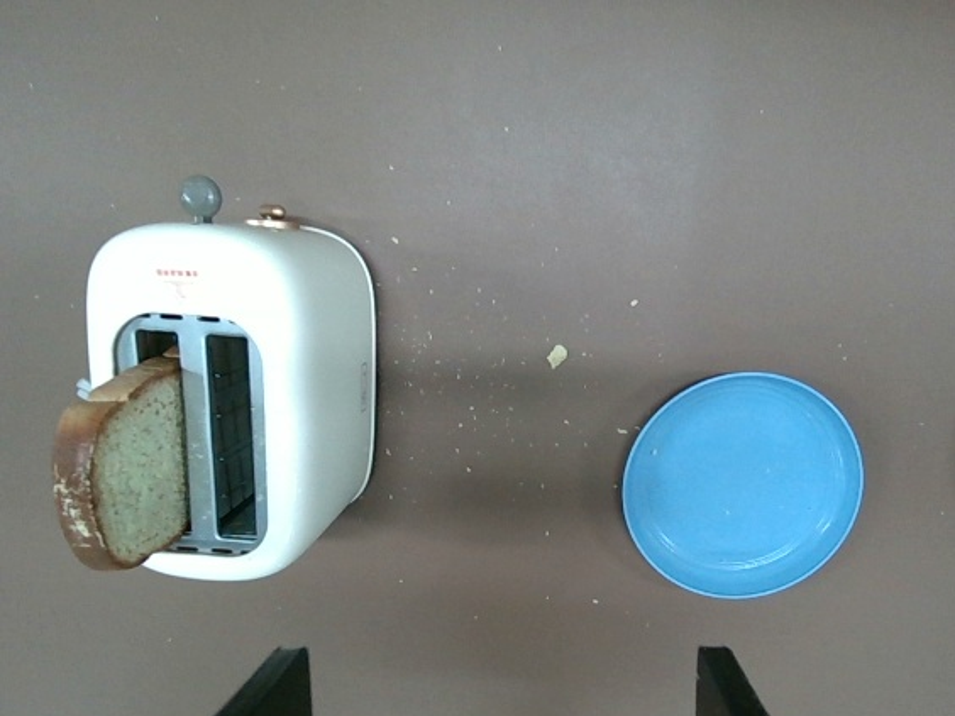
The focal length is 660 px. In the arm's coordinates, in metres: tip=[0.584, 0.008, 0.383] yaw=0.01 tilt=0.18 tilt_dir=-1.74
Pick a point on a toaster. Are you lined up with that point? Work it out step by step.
Toaster: pixel (264, 305)
Going straight down, the gripper lands at: (549, 365)
Gap right in the image ≈ -0.155 m
Gap up in the image ≈ 0.069 m
Image right, in the arm's axes = (cos(yaw), sin(yaw)) = (cos(0.01), sin(0.01)) = (1.000, 0.010)
Image up, in the arm's axes = (-sin(yaw), cos(yaw)) = (-0.010, 1.000)
Move = gap right × image right + gap up × image up = -0.155 × (1.000, 0.010) + 0.069 × (-0.010, 1.000) = (-0.156, 0.067) m
New position = tip + move = (0.584, 0.008) + (-0.156, 0.067) = (0.428, 0.075) m
Distance to move = √((-0.156)² + 0.067²) = 0.170 m
Lined up (within 0.02 m)? 0.170 ≥ 0.02, so no
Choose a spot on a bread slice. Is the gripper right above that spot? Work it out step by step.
Bread slice: pixel (119, 452)
Going straight down, the gripper lands at: (549, 365)
Gap right in the image ≈ -0.220 m
Gap up in the image ≈ -0.002 m
Image right, in the arm's axes = (cos(yaw), sin(yaw)) = (cos(0.01), sin(0.01)) = (1.000, 0.010)
Image up, in the arm's axes = (-sin(yaw), cos(yaw)) = (-0.010, 1.000)
Move = gap right × image right + gap up × image up = -0.220 × (1.000, 0.010) + (-0.002) × (-0.010, 1.000) = (-0.220, -0.004) m
New position = tip + move = (0.584, 0.008) + (-0.220, -0.004) = (0.364, 0.004) m
Distance to move = √((-0.220)² + (-0.004)²) = 0.220 m
Lined up (within 0.02 m)? 0.220 ≥ 0.02, so no
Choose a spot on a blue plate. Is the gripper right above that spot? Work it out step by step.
Blue plate: pixel (742, 473)
Going straight down, the gripper lands at: (549, 365)
Gap right in the image ≈ 0.162 m
Gap up in the image ≈ -0.094 m
Image right, in the arm's axes = (cos(yaw), sin(yaw)) = (cos(0.01), sin(0.01)) = (1.000, 0.010)
Image up, in the arm's axes = (-sin(yaw), cos(yaw)) = (-0.010, 1.000)
Move = gap right × image right + gap up × image up = 0.162 × (1.000, 0.010) + (-0.094) × (-0.010, 1.000) = (0.163, -0.092) m
New position = tip + move = (0.584, 0.008) + (0.163, -0.092) = (0.747, -0.084) m
Distance to move = √(0.163² + (-0.092)²) = 0.187 m
Lined up (within 0.02 m)? 0.187 ≥ 0.02, so no
